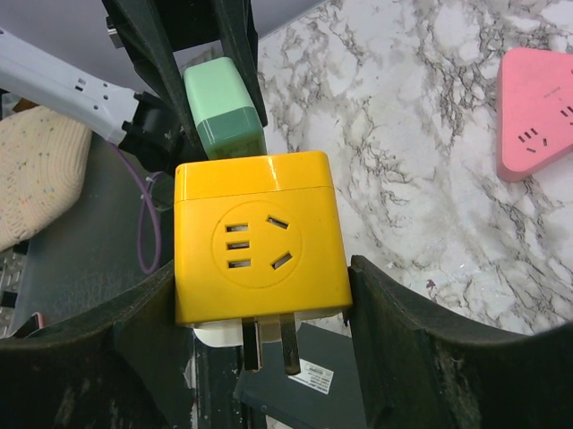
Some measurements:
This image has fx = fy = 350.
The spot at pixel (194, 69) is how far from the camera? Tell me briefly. Somewhere near 157 mm.
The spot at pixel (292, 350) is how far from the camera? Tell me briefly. Somewhere near 119 mm.
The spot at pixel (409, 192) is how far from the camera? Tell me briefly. Somewhere near 403 mm.
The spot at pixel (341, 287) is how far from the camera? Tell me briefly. Somewhere near 114 mm.
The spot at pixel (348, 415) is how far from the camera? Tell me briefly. Somewhere near 321 mm.
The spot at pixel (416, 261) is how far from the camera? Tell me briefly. Somewhere near 370 mm.
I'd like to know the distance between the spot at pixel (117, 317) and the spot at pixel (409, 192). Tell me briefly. Around 371 mm, point to point.
